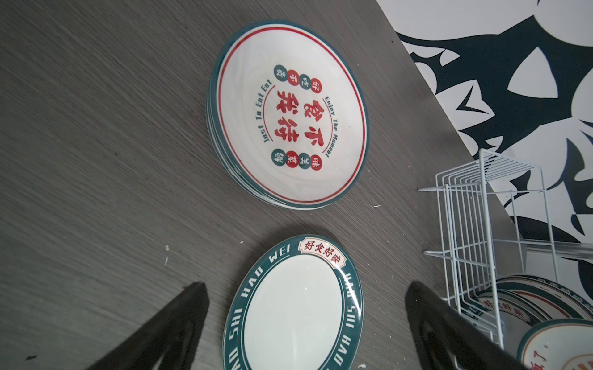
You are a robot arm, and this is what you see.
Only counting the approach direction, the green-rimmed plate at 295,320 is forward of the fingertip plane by 8.7 centimeters.
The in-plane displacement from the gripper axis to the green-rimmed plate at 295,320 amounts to 0.8 centimeters left and 16.7 centimeters down.
